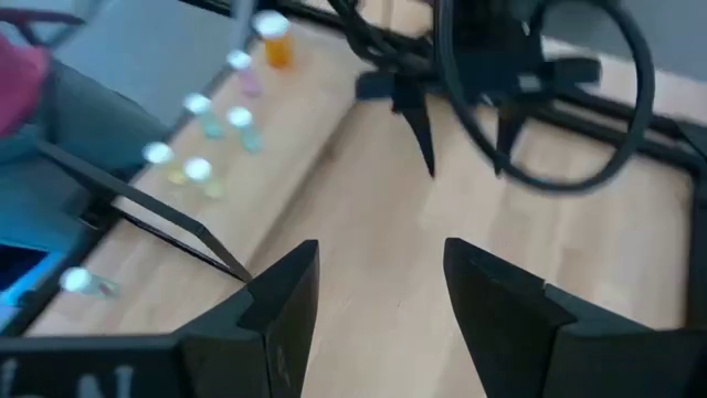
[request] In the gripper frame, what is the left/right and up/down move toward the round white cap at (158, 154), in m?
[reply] left by 0.241 m, down by 0.044 m
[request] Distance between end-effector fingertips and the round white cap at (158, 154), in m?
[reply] about 0.400 m
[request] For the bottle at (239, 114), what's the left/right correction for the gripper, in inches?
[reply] left by 6.0 in
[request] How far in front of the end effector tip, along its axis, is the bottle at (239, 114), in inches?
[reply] about 14.2 in
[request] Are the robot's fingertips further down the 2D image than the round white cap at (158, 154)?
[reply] yes
